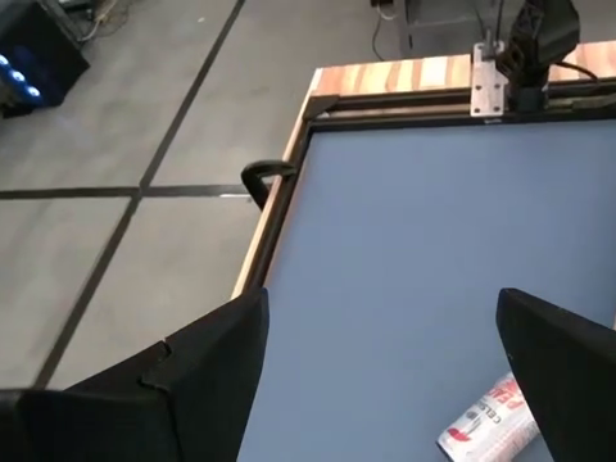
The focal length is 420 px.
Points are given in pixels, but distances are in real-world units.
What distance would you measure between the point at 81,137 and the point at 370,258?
2546mm

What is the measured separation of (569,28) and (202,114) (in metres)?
2.064

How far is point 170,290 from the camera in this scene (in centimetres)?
167.8

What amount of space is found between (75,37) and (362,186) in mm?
3359

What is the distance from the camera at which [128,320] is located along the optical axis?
1.662m

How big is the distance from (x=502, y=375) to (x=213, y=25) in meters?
3.154

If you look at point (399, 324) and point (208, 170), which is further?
point (208, 170)

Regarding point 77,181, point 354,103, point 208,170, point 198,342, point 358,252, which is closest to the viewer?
point 198,342

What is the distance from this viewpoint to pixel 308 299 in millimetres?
583

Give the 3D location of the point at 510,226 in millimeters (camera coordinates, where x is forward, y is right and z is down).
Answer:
(544, 277, -6)

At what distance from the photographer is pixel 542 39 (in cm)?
52.3

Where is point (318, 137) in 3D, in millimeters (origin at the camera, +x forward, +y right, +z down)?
(778, 22, -173)

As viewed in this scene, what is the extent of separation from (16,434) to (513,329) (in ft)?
0.303

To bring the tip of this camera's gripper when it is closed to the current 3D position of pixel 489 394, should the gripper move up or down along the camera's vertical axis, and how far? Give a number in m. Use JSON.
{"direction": "down", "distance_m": 0.145}

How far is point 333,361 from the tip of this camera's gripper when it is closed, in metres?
0.435

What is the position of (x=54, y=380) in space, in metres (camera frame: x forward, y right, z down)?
(1.611, -0.933, 0.555)

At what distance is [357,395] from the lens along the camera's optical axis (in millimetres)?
484

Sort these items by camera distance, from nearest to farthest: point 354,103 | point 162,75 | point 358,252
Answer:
point 358,252 < point 354,103 < point 162,75

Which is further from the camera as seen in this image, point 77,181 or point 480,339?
point 77,181

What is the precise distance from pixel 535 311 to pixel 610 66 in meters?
0.768

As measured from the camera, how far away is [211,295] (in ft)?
5.232

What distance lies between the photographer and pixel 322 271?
60.4 cm

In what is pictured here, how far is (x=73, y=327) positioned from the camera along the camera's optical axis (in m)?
1.729

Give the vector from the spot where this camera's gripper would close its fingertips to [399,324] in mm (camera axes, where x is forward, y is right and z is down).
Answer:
(409, 97, 98)

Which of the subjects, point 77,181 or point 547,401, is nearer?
point 547,401

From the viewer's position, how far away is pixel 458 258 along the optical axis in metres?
0.542

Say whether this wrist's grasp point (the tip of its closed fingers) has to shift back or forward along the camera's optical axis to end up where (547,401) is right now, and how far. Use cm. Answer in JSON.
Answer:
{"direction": "back", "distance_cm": 2.8}
